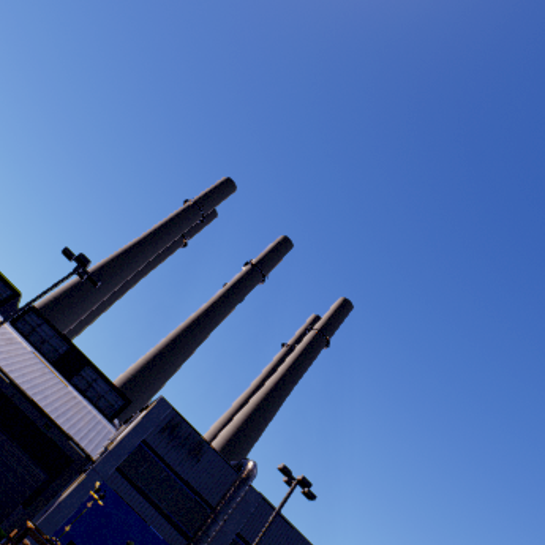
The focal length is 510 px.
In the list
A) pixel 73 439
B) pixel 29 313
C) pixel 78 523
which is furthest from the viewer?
pixel 29 313

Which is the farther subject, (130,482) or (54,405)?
(54,405)

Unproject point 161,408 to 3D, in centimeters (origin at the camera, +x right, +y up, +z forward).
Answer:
(-627, -794, 3450)

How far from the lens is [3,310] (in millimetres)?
44228

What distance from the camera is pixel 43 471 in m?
38.2

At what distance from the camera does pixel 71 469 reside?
38663 millimetres

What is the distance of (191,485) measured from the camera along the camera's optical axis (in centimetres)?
3397

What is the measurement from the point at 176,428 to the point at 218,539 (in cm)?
673

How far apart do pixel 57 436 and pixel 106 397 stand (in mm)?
5214

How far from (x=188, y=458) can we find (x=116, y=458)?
4.15 meters

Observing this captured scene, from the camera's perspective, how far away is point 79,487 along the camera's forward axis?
105 ft

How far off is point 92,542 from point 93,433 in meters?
7.06

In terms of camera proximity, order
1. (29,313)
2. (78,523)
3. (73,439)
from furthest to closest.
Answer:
(29,313) > (73,439) > (78,523)

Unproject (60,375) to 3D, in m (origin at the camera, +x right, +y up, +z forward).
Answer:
(-15.01, -7.03, 42.61)

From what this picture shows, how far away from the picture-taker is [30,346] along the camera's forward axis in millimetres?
41733

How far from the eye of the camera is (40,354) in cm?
4276

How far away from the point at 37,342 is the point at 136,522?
17.3 meters

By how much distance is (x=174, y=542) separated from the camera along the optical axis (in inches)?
1291

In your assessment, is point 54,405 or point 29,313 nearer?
point 54,405

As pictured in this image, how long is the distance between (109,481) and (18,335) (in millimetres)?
14065

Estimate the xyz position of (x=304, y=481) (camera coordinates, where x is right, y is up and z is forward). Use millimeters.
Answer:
(1944, -10009, 26933)

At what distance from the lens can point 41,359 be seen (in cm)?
4031
